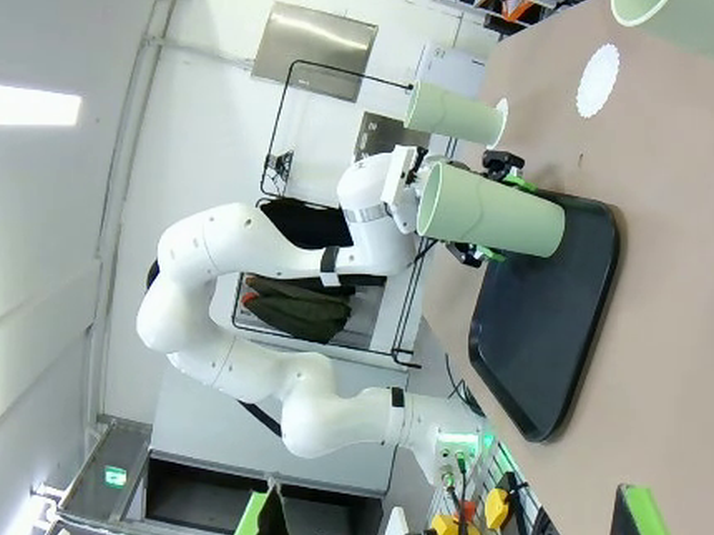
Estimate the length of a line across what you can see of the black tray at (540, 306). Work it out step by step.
Actual size ≈ 26.5 cm
Opposite edges: (508, 412), (574, 196)
Size in the image = sqrt((574 - 508)^2 + (412 - 196)^2) = 226 px
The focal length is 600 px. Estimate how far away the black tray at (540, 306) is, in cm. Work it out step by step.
Depth = focal length * actual size / size in the image = 600 * 26.5 / 226 = 70.4 cm
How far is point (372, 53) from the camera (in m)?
4.070
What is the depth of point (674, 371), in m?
0.447
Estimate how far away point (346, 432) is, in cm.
110.3
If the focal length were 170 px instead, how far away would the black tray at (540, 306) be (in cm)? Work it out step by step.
Depth = focal length * actual size / size in the image = 170 * 26.5 / 226 = 19.9 cm
